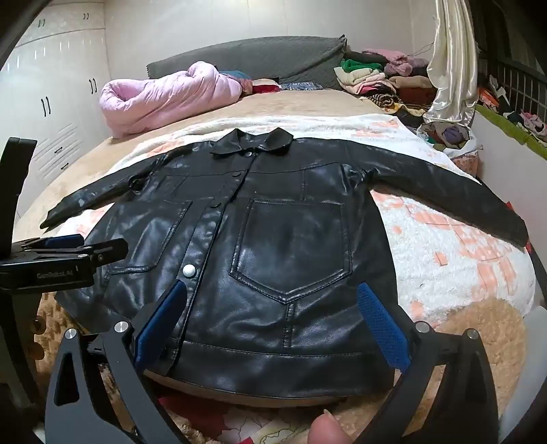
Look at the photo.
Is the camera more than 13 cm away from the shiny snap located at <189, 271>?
yes
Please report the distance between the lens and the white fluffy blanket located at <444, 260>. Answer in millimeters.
206 mm
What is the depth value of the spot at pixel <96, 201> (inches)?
14.5 in
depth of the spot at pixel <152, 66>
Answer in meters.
1.590 m
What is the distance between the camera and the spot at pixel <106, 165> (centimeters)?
63.9 cm
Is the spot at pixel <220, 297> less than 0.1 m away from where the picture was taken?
no
